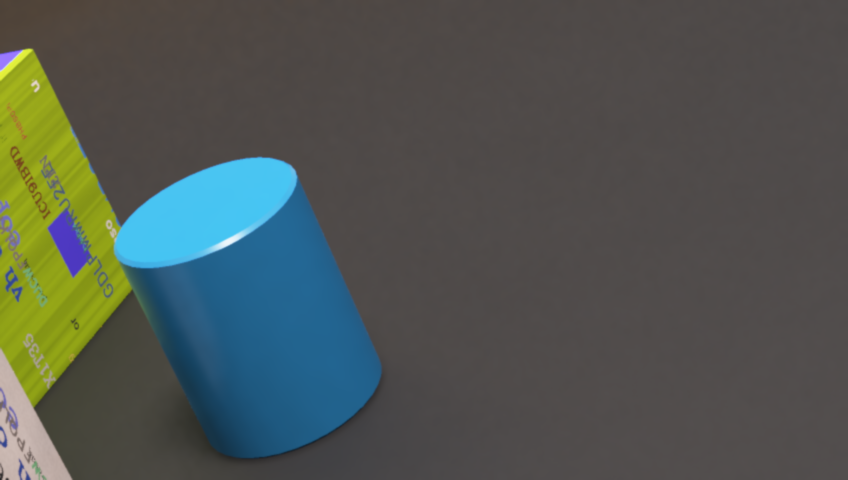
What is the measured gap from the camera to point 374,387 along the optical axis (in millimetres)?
628

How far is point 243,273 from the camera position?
59.1 cm

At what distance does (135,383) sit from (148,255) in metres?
0.105

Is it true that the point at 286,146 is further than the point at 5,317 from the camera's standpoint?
Yes

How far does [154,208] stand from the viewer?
24.59 inches

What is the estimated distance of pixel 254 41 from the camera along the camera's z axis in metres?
0.932

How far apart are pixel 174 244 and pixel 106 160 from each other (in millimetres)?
285

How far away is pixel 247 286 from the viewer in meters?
0.593

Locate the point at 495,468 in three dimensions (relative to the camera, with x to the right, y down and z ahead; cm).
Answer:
(1.9, 6.2, 57.1)

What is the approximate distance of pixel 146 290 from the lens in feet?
1.969

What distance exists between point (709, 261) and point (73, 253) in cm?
23.0

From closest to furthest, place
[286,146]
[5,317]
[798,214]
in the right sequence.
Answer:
[798,214]
[5,317]
[286,146]

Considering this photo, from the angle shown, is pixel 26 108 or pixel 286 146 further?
pixel 286 146

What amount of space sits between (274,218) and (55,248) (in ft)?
0.498

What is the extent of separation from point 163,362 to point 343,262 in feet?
0.228

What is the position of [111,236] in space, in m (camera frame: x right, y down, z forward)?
(-0.111, -0.001, 0.746)

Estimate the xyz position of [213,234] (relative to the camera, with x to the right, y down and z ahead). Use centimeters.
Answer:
(-6.0, -0.2, 59.3)

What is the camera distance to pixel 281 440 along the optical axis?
615 mm

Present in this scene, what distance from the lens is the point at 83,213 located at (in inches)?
28.89

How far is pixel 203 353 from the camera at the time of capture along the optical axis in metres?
0.603

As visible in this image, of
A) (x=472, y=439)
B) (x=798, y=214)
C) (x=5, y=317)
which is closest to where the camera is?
(x=472, y=439)
